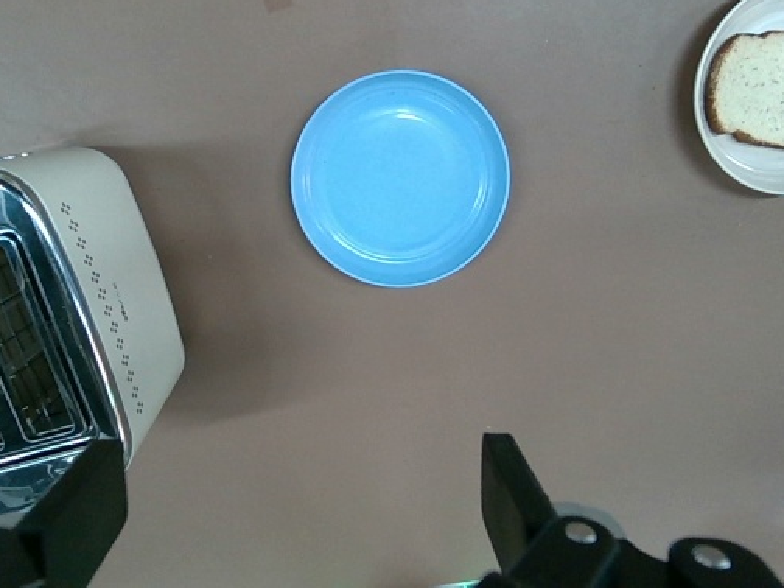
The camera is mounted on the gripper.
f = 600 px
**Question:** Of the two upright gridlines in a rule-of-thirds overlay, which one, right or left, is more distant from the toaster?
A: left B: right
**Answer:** B

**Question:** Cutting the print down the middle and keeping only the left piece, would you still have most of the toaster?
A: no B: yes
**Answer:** B

